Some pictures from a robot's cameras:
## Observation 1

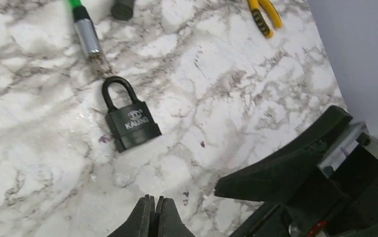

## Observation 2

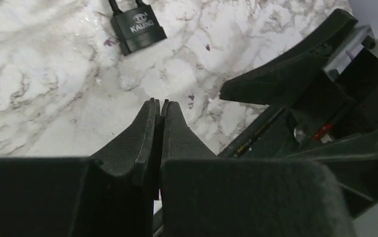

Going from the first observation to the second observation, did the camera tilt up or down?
down
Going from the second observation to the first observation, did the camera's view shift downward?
no
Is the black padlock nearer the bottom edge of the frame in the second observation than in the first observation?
no
